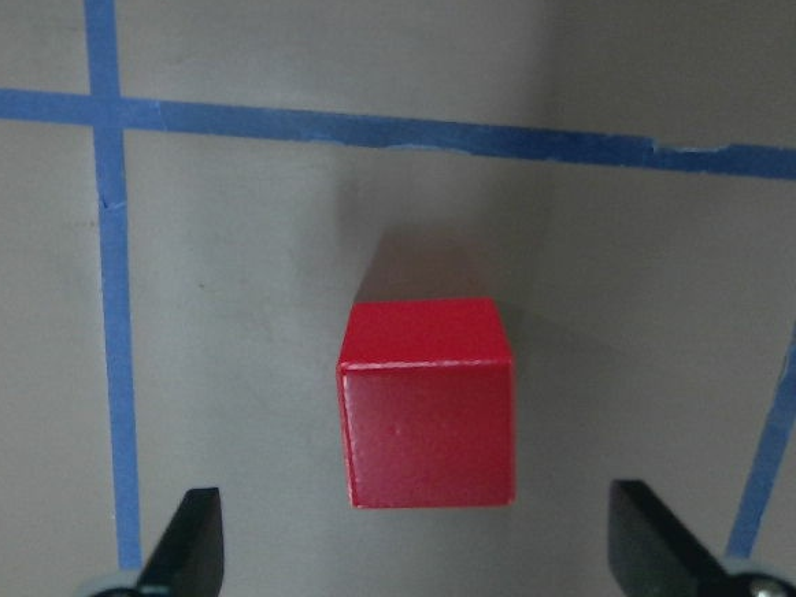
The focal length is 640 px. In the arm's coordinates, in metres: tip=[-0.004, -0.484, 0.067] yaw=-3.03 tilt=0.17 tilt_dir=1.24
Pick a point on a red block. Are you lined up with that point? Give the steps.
Red block: at (426, 364)
Where the gripper would land: (410, 452)
Gap right in the image ~ 0.005 m
Gap up in the image ~ 0.027 m
Image right, in the arm's axes = (cos(yaw), sin(yaw)) = (cos(-3.03), sin(-3.03)) = (-0.994, -0.111)
Image up, in the arm's axes = (-sin(yaw), cos(yaw)) = (0.111, -0.994)
Move = gap right * image right + gap up * image up = 0.005 * (-0.994, -0.111) + 0.027 * (0.111, -0.994) = (-0.002, -0.027) m
New position = tip + move = (-0.004, -0.484) + (-0.002, -0.027) = (-0.006, -0.511) m
Distance to move = sqrt((-0.002)**2 + (-0.027)**2) = 0.027 m
Lined up (within 0.02 m)? 0.027 >= 0.02, so no
